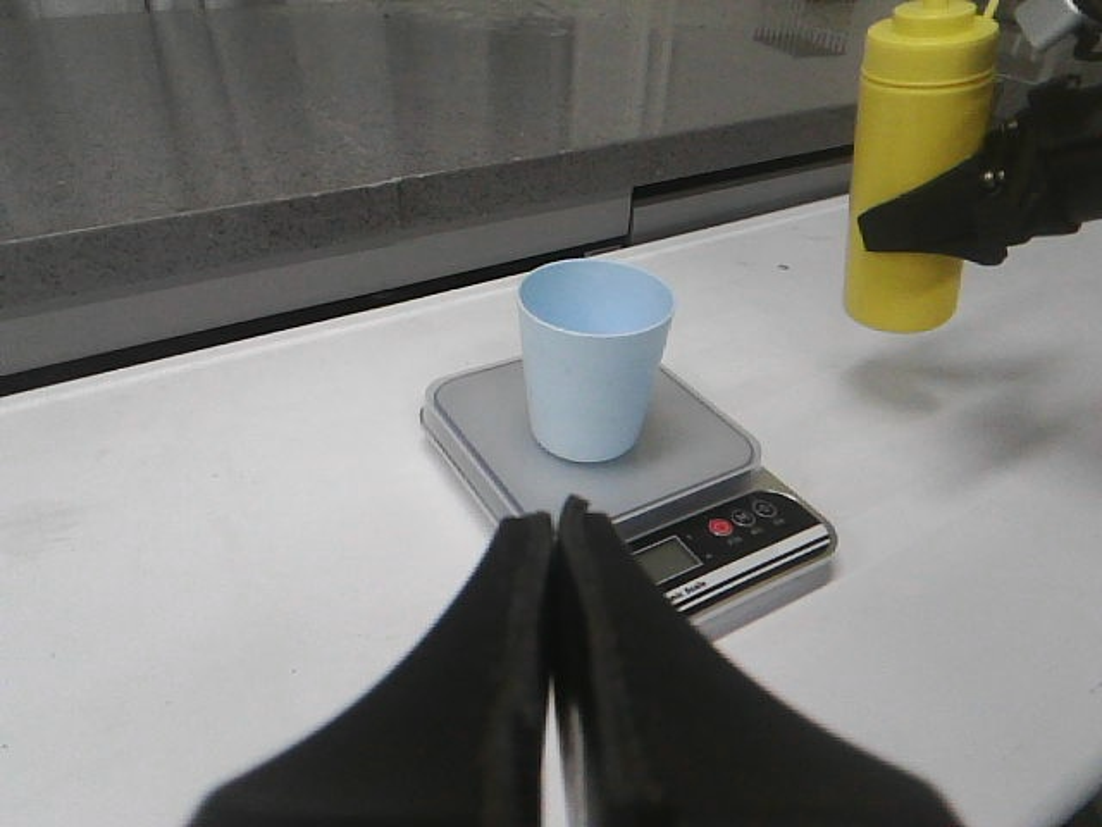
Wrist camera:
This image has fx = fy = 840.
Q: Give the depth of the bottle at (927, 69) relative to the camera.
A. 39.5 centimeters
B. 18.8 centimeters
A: A
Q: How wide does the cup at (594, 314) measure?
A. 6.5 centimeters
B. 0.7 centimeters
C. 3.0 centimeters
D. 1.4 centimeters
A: A
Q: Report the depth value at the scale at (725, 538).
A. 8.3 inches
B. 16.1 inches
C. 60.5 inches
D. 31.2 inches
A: B
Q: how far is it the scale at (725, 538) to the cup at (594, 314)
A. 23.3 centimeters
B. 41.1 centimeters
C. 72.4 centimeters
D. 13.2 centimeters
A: D
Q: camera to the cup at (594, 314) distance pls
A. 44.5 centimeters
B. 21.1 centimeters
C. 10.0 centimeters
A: A
